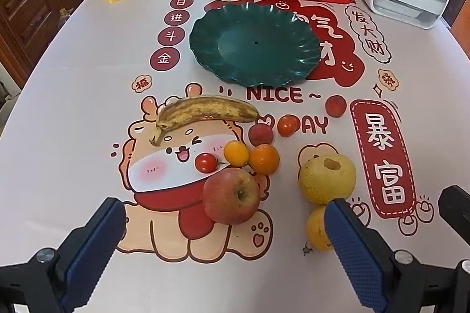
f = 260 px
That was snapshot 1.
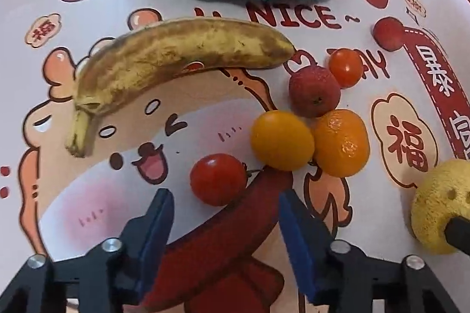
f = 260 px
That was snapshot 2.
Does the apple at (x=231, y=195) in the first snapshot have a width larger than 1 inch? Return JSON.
{"answer": true}
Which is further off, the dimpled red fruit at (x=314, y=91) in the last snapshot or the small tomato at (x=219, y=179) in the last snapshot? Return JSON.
{"answer": "dimpled red fruit"}
